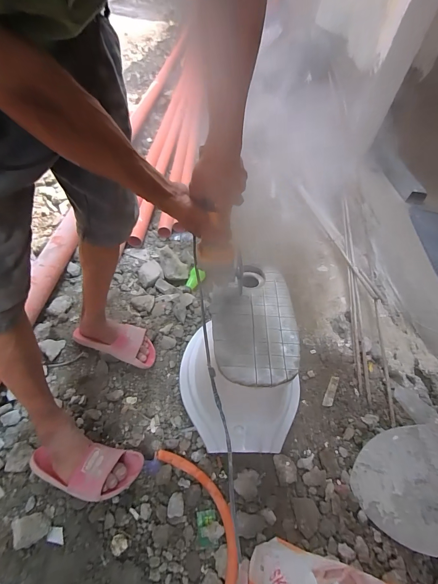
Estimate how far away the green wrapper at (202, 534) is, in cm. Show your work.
Endpoints: (206, 509), (209, 546)
Physical size ≈ 7.8 cm
Apparent size = √((209 − 206)² + (546 − 509)²) = 37 px
Focal length ≈ 290 px
Depth = focal length × physical size / apparent size = 290 × 7.8 / 37 = 61.1 cm
